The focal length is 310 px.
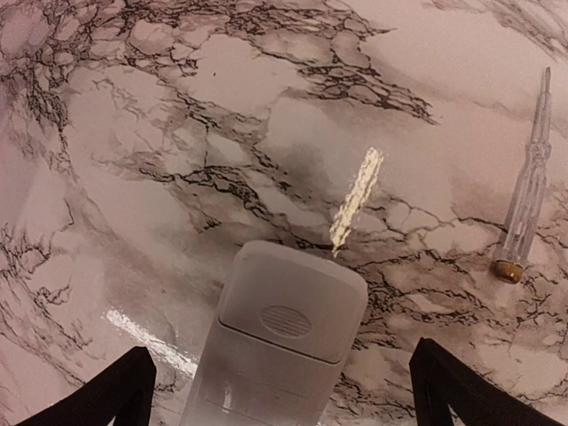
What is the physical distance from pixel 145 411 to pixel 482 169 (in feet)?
0.563

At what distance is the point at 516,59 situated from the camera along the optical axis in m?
0.128

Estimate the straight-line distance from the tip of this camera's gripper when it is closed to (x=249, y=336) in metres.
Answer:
0.019

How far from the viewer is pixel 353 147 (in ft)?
0.430

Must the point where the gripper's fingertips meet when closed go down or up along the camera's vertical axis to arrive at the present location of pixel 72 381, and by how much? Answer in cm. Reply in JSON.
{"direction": "down", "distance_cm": 4.7}

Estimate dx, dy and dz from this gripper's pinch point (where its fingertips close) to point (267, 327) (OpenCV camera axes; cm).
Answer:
(-0.6, -0.8, 1.3)

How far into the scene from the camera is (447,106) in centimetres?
12.9

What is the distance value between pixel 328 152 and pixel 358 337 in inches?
3.21

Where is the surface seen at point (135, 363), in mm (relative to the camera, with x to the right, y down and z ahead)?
(-44, 47, 80)

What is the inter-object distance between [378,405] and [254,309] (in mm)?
75

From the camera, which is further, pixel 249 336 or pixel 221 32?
pixel 221 32

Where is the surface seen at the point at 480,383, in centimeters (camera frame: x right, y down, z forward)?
(5.5, 4.6, 6.0)

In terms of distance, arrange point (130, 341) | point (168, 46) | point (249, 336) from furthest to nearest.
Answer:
point (168, 46), point (130, 341), point (249, 336)

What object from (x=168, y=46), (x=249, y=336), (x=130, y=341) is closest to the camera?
(x=249, y=336)

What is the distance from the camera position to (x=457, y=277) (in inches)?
4.65

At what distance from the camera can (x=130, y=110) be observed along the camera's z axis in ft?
0.483

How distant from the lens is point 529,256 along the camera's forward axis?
0.114 meters

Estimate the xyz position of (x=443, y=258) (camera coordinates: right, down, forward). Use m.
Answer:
(0.073, 0.021, 0.120)

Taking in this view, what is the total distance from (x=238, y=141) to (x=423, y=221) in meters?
0.091

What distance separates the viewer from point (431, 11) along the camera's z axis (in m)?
0.137

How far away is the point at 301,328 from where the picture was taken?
107 mm

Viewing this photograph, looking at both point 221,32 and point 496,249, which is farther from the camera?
point 221,32

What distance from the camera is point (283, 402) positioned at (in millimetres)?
103

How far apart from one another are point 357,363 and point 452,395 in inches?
2.21

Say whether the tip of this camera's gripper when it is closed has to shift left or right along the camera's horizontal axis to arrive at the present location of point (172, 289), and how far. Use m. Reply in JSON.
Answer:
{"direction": "left", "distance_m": 0.050}

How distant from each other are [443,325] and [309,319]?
0.064m
